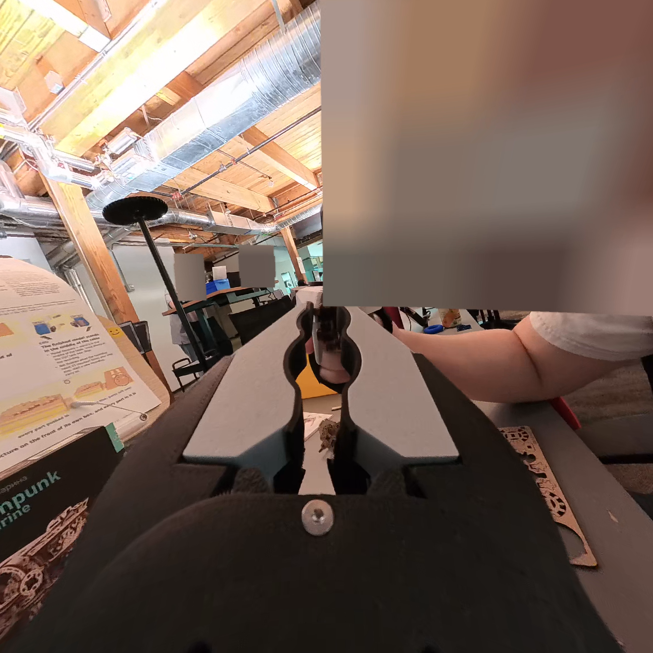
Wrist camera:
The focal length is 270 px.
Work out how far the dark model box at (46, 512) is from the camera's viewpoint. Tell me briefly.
Maybe 27.9 centimetres.

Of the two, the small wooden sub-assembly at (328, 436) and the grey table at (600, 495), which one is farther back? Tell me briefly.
Probably the small wooden sub-assembly.

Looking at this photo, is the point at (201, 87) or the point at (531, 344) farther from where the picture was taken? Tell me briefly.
The point at (201, 87), I'd say.

